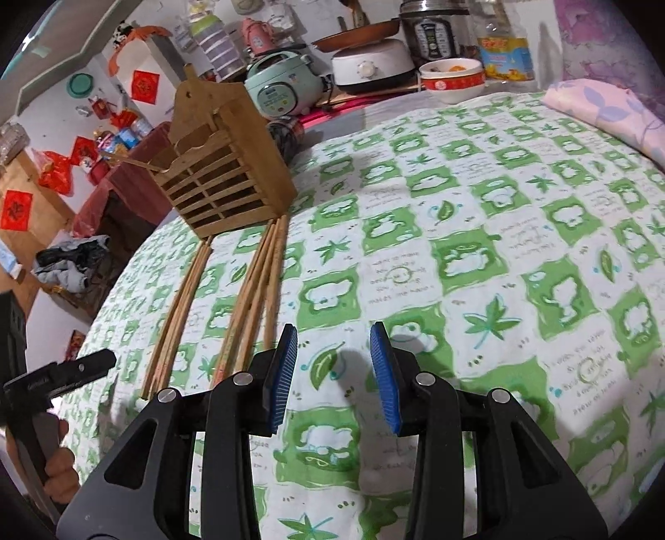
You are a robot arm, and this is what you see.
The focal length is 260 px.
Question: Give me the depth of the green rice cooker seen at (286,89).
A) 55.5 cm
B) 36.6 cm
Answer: A) 55.5 cm

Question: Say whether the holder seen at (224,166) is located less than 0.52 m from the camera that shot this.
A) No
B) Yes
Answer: B) Yes

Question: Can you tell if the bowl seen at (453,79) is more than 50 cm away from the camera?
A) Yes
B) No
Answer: B) No

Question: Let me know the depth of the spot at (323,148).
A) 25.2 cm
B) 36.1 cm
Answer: B) 36.1 cm

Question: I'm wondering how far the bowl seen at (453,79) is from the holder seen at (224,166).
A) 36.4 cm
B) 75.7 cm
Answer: A) 36.4 cm

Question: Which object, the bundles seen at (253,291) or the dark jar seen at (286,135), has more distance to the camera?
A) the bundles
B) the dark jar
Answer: B) the dark jar

